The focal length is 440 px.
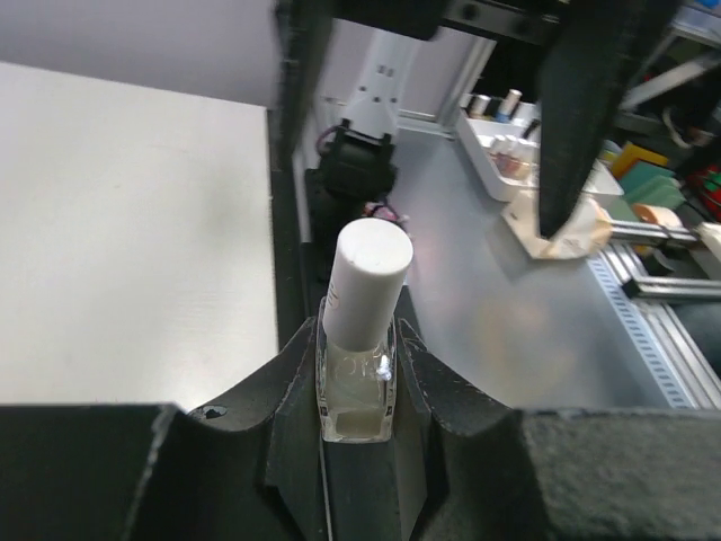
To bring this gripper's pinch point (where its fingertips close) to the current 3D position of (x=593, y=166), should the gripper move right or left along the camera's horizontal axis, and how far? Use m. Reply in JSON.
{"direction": "right", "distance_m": 0.062}

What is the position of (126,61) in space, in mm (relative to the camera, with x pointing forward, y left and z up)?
(658, 355, 325)

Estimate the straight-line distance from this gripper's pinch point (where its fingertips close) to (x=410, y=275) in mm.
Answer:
428

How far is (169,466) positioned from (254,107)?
28.87 inches

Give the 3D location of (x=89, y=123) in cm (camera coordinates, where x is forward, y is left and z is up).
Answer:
(56.8, 35.5, 20.0)

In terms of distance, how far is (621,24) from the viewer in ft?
0.360

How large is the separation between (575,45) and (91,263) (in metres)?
0.472

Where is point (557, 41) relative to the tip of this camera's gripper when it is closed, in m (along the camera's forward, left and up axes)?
(0.000, -0.068, 0.098)

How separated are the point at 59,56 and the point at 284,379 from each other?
2.517 feet

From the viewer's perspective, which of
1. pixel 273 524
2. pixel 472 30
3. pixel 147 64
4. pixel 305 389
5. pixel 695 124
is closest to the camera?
pixel 273 524

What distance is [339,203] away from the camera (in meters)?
0.523

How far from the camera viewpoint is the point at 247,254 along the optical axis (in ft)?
1.705

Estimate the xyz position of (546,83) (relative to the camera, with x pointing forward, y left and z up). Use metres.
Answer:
(0.150, -0.063, 0.066)

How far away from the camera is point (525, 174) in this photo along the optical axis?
762 millimetres

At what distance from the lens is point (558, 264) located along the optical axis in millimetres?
677

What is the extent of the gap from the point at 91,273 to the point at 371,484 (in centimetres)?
34.5

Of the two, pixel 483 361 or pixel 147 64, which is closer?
pixel 483 361

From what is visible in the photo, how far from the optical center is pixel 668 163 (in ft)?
8.545

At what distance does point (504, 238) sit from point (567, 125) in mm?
569

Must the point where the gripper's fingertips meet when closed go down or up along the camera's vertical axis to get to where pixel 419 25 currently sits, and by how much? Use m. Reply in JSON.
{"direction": "up", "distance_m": 0.106}

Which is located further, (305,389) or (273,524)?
(305,389)

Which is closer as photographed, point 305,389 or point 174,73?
point 305,389

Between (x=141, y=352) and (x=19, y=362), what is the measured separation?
0.095 m

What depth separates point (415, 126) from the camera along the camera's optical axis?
2.593 feet

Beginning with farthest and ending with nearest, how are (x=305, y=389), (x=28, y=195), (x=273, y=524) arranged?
(x=28, y=195)
(x=305, y=389)
(x=273, y=524)

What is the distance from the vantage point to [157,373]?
0.406 meters

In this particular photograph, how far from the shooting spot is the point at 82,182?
51.0 cm
